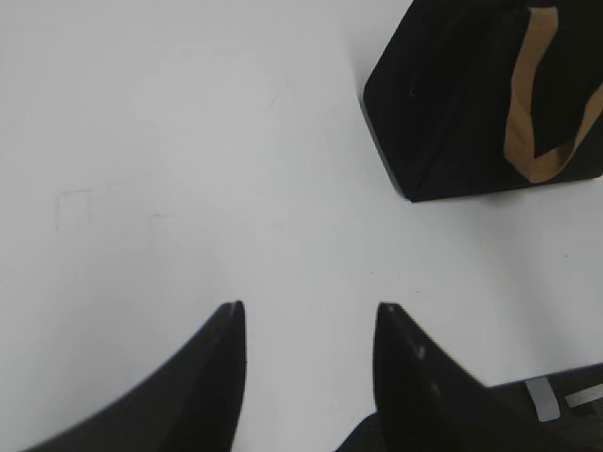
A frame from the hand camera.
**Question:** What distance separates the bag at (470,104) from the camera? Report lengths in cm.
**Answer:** Close to 34.9cm.

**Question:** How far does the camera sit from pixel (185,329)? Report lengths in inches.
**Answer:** 13.5in.

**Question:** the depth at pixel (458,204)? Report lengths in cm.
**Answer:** It's about 44.9cm away.

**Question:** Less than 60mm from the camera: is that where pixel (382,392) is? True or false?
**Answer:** false

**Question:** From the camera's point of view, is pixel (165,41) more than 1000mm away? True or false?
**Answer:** false

